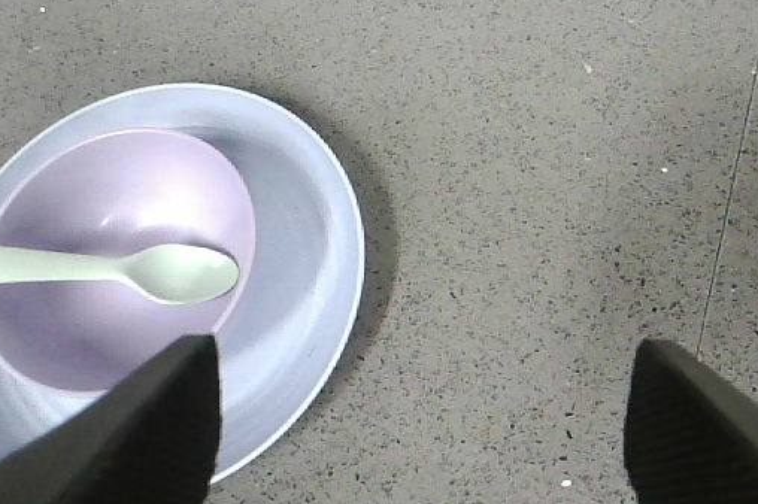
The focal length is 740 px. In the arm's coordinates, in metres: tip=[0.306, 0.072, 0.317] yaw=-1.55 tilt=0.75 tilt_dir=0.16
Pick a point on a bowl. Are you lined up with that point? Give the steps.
Bowl: pixel (123, 193)
Where the gripper would land, going straight down: (485, 464)
Gap right in the picture ≈ -0.188 m
Gap up in the picture ≈ 0.135 m
Picture right, in the arm's axes = (cos(yaw), sin(yaw)) = (cos(-1.55), sin(-1.55)) = (0.021, -1.000)
Picture up, in the arm's axes = (-sin(yaw), cos(yaw)) = (1.000, 0.021)
Move = gap right × picture right + gap up × picture up = -0.188 × (0.021, -1.000) + 0.135 × (1.000, 0.021) = (0.131, 0.191) m
Goal = tip + move = (0.306, 0.072) + (0.131, 0.191) = (0.437, 0.263) m
Distance to move = √(0.131² + 0.191²) = 0.232 m
Lined up (within 0.02 m)? 0.232 ≥ 0.02, so no
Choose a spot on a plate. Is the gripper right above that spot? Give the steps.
Plate: pixel (285, 333)
Where the gripper would land, going straight down: (485, 464)
Gap right in the picture ≈ -0.100 m
Gap up in the picture ≈ 0.063 m
Picture right, in the arm's axes = (cos(yaw), sin(yaw)) = (cos(-1.55), sin(-1.55)) = (0.021, -1.000)
Picture up, in the arm's axes = (-sin(yaw), cos(yaw)) = (1.000, 0.021)
Move = gap right × picture right + gap up × picture up = -0.100 × (0.021, -1.000) + 0.063 × (1.000, 0.021) = (0.061, 0.101) m
Goal = tip + move = (0.306, 0.072) + (0.061, 0.101) = (0.367, 0.173) m
Distance to move = √(0.061² + 0.101²) = 0.118 m
Lined up (within 0.02 m)? 0.118 ≥ 0.02, so no
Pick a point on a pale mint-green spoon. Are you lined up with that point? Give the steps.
Pale mint-green spoon: pixel (169, 273)
Where the gripper would land, going straight down: (485, 464)
Gap right in the picture ≈ -0.157 m
Gap up in the picture ≈ 0.090 m
Picture right, in the arm's axes = (cos(yaw), sin(yaw)) = (cos(-1.55), sin(-1.55)) = (0.021, -1.000)
Picture up, in the arm's axes = (-sin(yaw), cos(yaw)) = (1.000, 0.021)
Move = gap right × picture right + gap up × picture up = -0.157 × (0.021, -1.000) + 0.090 × (1.000, 0.021) = (0.087, 0.159) m
Goal = tip + move = (0.306, 0.072) + (0.087, 0.159) = (0.393, 0.231) m
Distance to move = √(0.087² + 0.159²) = 0.181 m
Lined up (within 0.02 m)? 0.181 ≥ 0.02, so no
